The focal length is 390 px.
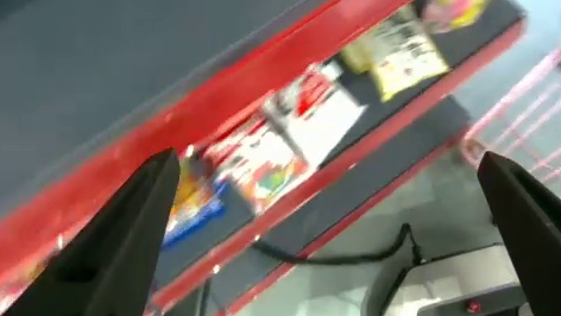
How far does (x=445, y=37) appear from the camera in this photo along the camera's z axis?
2.385ft

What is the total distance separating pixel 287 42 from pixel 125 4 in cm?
12.9

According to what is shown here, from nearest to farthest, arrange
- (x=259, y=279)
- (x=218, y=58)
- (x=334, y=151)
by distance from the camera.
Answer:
(x=218, y=58), (x=334, y=151), (x=259, y=279)

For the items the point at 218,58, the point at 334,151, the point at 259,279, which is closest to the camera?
the point at 218,58

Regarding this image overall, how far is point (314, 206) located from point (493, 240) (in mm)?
532

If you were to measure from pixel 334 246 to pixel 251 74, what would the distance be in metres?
0.868

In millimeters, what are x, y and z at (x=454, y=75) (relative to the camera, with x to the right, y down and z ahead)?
(325, -153, 717)

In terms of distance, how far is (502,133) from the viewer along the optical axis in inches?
43.97

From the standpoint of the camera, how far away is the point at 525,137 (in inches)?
43.94

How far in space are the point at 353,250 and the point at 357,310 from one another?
0.551 feet

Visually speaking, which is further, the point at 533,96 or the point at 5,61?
the point at 533,96

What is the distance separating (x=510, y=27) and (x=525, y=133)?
1.749ft

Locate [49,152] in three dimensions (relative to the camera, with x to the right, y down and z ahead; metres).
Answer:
(-0.160, -0.003, 0.278)

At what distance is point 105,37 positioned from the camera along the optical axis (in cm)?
30.2

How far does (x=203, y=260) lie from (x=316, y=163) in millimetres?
254

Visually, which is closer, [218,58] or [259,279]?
[218,58]

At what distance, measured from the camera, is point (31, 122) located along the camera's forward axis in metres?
0.288

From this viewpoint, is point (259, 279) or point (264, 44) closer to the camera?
point (264, 44)

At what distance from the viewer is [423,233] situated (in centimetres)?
108.9

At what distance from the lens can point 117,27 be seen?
30.3cm

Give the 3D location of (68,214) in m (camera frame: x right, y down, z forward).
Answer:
(-0.154, 0.042, 0.288)

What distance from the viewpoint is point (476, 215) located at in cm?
109.0

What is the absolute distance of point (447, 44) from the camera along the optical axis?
2.367 feet
